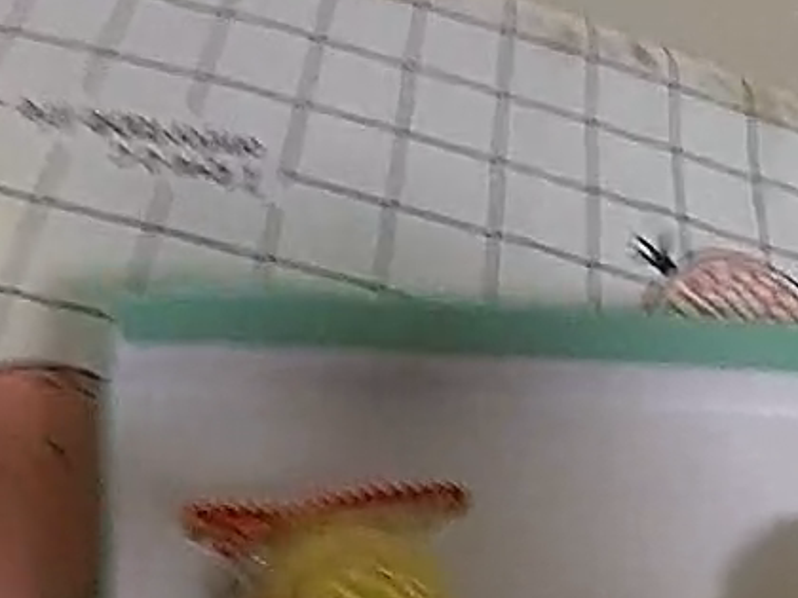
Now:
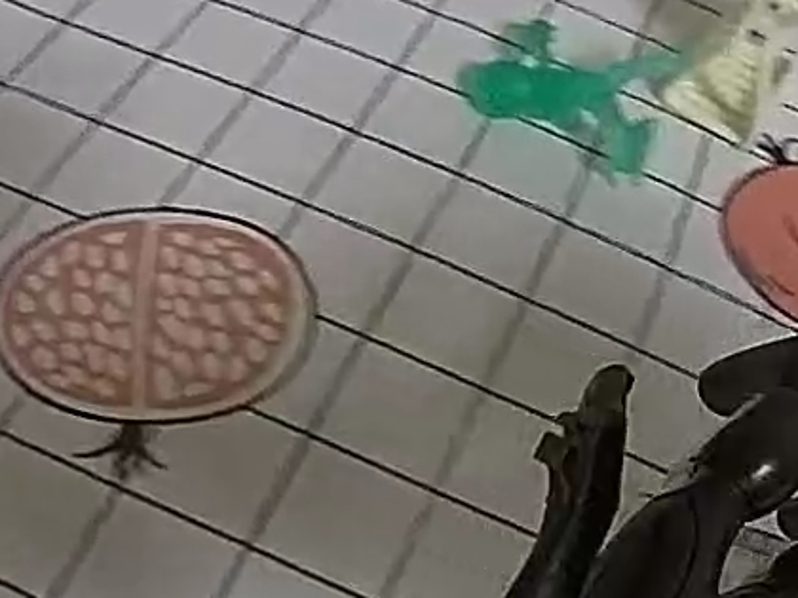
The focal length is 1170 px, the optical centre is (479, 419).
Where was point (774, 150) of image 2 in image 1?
out of view
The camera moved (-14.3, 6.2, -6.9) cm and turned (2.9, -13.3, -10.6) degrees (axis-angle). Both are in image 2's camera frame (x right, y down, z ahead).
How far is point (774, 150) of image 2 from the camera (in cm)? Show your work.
Match in image 1: out of view, so can't triangulate
Depth ≈ 32.8 cm
